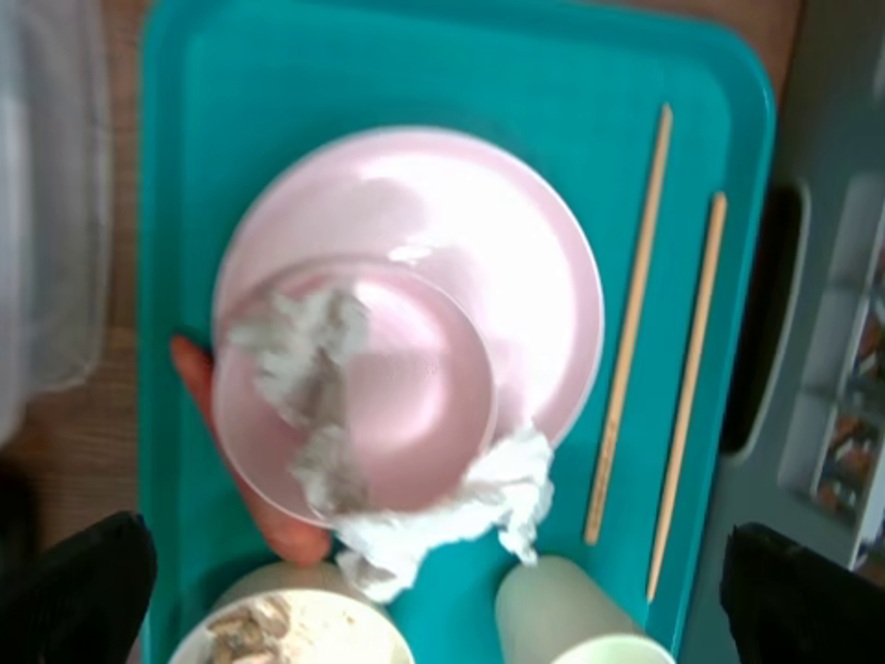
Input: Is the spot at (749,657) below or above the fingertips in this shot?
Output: The spot at (749,657) appears below the fingertips in the shot.
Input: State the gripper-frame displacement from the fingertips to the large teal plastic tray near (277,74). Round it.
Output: 7cm left, 6cm up and 23cm forward, gripper frame.
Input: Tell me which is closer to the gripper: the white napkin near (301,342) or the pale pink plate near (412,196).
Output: Looks like the white napkin.
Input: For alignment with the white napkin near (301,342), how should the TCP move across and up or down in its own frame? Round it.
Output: Move the gripper 6cm left and 4cm down.
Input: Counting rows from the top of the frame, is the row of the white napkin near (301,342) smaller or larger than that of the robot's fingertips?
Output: The row number is smaller for the white napkin near (301,342).
